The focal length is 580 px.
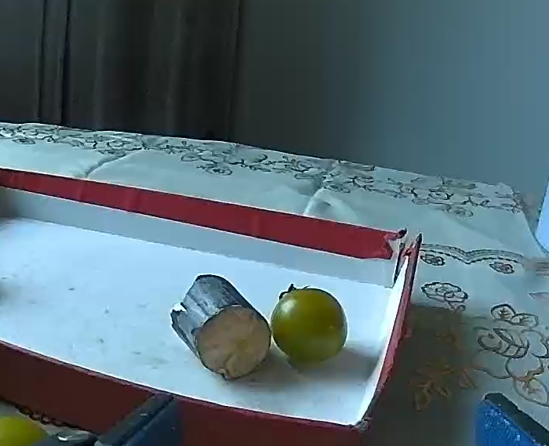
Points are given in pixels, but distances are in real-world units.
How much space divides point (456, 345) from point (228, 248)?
0.154m

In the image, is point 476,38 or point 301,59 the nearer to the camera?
point 476,38

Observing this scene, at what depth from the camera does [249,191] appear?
0.524 meters

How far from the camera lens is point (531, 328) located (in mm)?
329

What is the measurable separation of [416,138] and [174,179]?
80.6 centimetres

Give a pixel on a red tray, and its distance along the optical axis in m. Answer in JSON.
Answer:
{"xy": [257, 440], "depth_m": 0.183}

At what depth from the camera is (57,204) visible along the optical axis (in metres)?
0.403

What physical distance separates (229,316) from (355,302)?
0.108 meters

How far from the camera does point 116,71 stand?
116.0 cm

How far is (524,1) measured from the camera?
106.0 centimetres

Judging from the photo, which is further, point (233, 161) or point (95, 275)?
point (233, 161)

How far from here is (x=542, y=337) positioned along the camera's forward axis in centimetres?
30.9

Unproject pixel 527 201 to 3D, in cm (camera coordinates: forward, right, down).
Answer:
(60.6, 27.7, -2.7)

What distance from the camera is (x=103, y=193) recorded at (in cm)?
39.5

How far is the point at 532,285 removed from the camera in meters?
0.390

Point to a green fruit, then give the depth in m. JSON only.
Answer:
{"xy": [310, 326], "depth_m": 0.258}

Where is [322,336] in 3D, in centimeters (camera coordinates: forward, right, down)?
(25.8, 2.1, 5.1)

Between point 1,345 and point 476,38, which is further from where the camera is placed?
point 476,38

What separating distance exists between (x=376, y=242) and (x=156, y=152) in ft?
1.105
